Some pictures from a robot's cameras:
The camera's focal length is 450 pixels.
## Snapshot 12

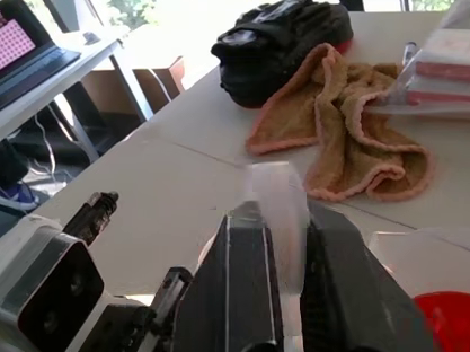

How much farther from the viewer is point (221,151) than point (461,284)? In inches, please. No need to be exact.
~13 in.
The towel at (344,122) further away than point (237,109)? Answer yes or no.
No.
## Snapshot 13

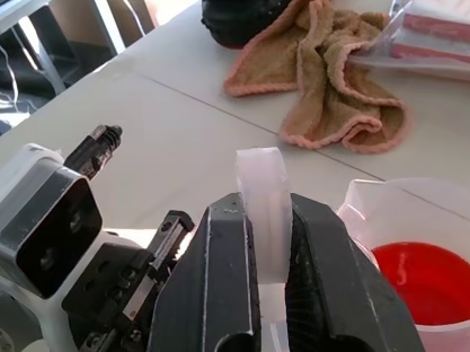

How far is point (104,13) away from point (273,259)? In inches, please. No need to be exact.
~60 in.
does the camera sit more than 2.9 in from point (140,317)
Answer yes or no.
Yes.
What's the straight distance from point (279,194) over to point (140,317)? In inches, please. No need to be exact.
~5 in.
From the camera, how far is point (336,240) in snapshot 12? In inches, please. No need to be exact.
~3 in.
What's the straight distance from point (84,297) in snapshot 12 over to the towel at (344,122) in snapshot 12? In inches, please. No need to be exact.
~16 in.
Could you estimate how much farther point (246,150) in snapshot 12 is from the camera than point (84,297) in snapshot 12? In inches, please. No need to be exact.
~15 in.
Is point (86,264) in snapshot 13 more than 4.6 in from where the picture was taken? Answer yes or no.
Yes.
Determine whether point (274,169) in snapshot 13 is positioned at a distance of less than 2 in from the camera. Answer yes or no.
No.
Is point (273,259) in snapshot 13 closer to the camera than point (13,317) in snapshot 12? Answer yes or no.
Yes.
